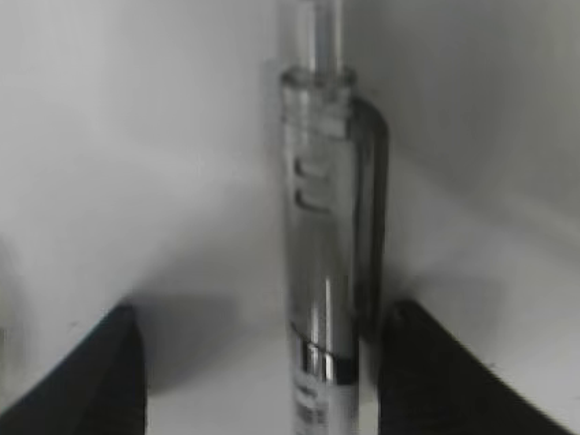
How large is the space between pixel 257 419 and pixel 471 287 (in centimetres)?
4.7

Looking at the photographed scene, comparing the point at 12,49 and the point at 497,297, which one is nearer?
the point at 12,49

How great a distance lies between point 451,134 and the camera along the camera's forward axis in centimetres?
10.2

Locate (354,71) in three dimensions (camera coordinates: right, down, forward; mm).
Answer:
(9, -21, 97)

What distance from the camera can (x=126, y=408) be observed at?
0.343 ft

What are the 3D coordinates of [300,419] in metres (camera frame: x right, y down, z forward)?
(0.002, 0.035, 0.117)

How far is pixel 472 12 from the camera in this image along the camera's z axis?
0.308 ft

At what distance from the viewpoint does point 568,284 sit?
4.54 inches

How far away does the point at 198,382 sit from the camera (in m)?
0.123

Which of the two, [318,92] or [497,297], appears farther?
[497,297]

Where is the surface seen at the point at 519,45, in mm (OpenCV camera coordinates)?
(33, -25, 96)

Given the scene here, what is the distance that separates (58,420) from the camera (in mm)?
82

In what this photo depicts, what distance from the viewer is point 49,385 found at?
9.0 cm

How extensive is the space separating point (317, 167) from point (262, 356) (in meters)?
0.042

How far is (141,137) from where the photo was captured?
101 mm

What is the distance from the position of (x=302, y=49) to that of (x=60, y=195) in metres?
0.045

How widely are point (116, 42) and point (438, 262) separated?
0.204 ft

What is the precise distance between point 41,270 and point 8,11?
0.043 meters

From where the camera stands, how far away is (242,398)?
12.5 centimetres

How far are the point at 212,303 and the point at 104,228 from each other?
22 mm

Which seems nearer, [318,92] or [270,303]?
[318,92]
